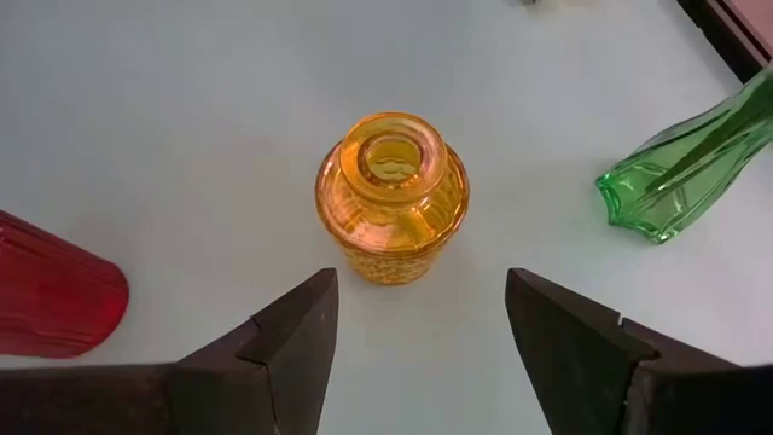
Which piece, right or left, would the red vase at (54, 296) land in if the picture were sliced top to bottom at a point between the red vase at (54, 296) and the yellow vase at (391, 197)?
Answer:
left
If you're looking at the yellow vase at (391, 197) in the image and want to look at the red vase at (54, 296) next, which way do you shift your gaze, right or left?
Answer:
left
